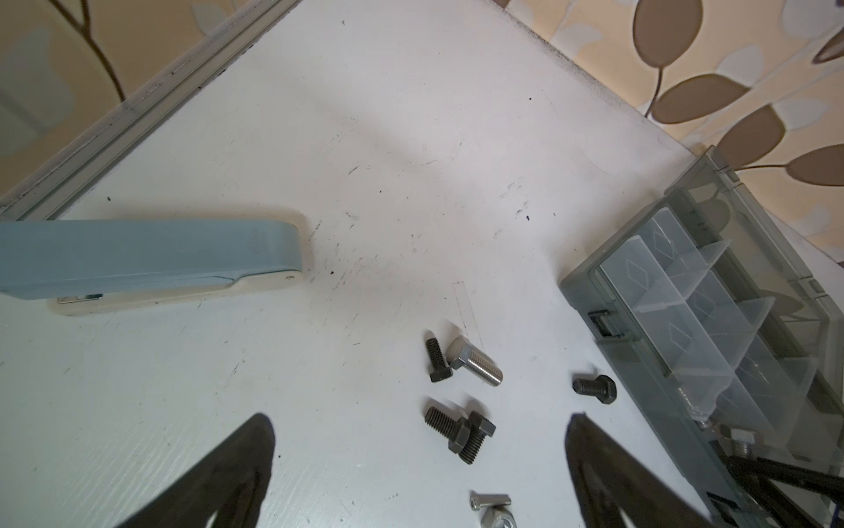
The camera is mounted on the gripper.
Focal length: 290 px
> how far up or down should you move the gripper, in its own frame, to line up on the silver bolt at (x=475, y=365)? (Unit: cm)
down: 9.7
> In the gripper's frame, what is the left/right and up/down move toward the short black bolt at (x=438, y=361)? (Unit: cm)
right: 1.7 / down: 9.2
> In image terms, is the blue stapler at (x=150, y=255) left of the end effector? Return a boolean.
True
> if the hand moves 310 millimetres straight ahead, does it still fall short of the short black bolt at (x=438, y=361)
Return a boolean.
False
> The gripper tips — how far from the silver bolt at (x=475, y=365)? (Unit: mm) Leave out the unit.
165
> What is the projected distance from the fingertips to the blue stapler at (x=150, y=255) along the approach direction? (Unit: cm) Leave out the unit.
9.2
